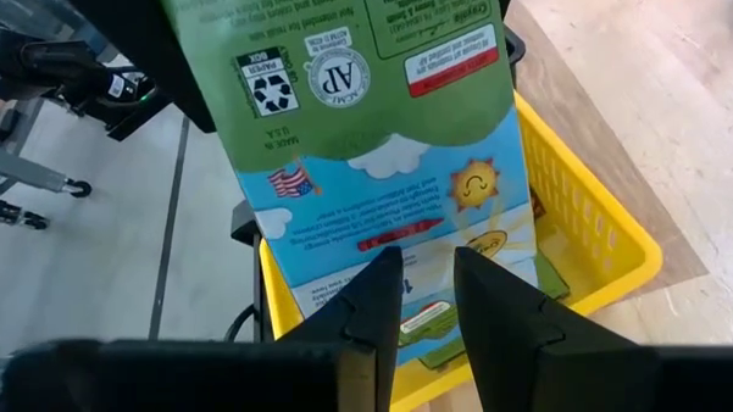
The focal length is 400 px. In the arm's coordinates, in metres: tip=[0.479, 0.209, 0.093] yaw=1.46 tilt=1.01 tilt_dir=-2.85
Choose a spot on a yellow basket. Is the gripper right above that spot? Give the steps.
Yellow basket: pixel (603, 252)
Spot straight below the gripper: (428, 262)
Gap right in the picture: about 0.040 m
Gap up in the picture: about 0.019 m
Picture right, in the arm's axes = (cos(yaw), sin(yaw)) = (cos(1.46), sin(1.46)) = (0.111, 0.994)
Picture up, in the arm's axes = (-sin(yaw), cos(yaw)) = (-0.994, 0.111)
Move = gap right * picture right + gap up * picture up = 0.040 * (0.111, 0.994) + 0.019 * (-0.994, 0.111) = (-0.014, 0.042) m
New position = tip + move = (0.479, 0.209) + (-0.014, 0.042) = (0.465, 0.251) m
Length of the move = sqrt((-0.014)^2 + 0.042^2) = 0.044 m
Lined up (within 0.02 m)? 0.044 >= 0.02, so no
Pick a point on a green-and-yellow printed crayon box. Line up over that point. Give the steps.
Green-and-yellow printed crayon box: pixel (350, 68)
Spot straight below the gripper: (428, 262)
Gap right in the picture: about 0.008 m (measured parallel to the ground, though from here the point appears left of the landing spot)
Gap up in the picture: about 0.026 m
Picture right, in the arm's axes = (cos(yaw), sin(yaw)) = (cos(1.46), sin(1.46)) = (0.111, 0.994)
Picture up, in the arm's axes = (-sin(yaw), cos(yaw)) = (-0.994, 0.111)
Move = gap right * picture right + gap up * picture up = 0.008 * (0.111, 0.994) + 0.026 * (-0.994, 0.111) = (-0.025, 0.011) m
New position = tip + move = (0.479, 0.209) + (-0.025, 0.011) = (0.454, 0.220) m
Length of the move = sqrt((-0.025)^2 + 0.011^2) = 0.027 m
Lined up before the move (within 0.02 m)? 0.027 >= 0.02, so no
